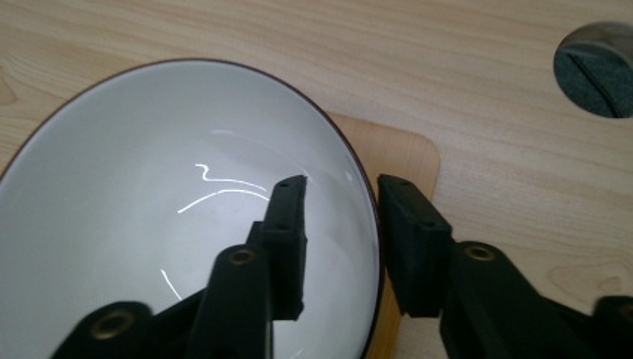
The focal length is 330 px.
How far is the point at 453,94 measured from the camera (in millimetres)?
162

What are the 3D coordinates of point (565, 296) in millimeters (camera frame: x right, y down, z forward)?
(107, 51, 138)

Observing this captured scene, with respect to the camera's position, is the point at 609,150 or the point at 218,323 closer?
the point at 218,323

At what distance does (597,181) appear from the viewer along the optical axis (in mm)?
146

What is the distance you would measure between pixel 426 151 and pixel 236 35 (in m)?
0.121

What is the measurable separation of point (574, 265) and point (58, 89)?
0.279m

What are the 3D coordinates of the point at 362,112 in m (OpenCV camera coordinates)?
(0.023, -0.033, 0.164)

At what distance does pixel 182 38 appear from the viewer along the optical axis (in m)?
0.184

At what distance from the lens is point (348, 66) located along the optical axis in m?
0.170

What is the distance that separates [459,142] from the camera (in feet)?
0.514

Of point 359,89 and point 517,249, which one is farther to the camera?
point 359,89

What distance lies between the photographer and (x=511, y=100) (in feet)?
0.519

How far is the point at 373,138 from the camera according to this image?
15.7 cm

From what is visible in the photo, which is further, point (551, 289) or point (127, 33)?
point (127, 33)

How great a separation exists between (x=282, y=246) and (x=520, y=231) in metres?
0.123

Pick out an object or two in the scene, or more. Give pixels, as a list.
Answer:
- cropped bowl [148,186]

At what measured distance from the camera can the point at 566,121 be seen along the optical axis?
0.153 m

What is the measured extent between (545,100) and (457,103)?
1.64 inches
